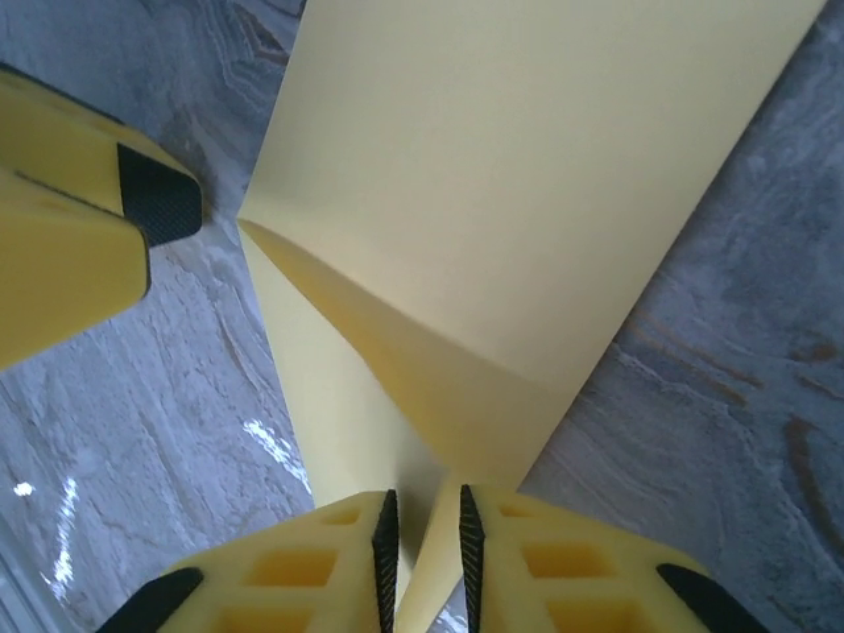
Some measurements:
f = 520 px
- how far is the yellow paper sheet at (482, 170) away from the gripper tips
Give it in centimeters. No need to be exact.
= 6
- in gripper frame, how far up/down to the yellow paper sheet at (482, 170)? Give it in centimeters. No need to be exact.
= up: 6
